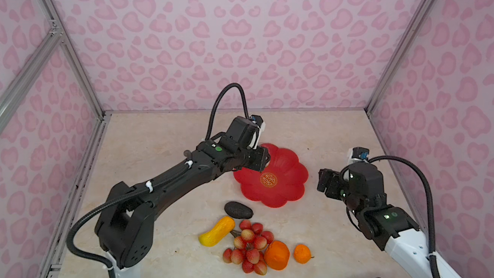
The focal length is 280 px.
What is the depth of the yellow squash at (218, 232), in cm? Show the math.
Edge pixels: (201, 244), (234, 219)
Actual span ≈ 12.4 cm
Span in pixels = √((234 - 201)² + (244 - 219)²) = 41 px
Depth = focal length × actual span / span in pixels = 280 × 12.4 / 41 = 84.7 cm
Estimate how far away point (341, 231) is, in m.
0.898
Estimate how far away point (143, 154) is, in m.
1.093
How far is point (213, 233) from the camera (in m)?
0.848
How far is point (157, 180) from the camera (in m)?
0.529
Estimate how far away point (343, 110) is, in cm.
124.6
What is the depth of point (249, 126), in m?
0.674
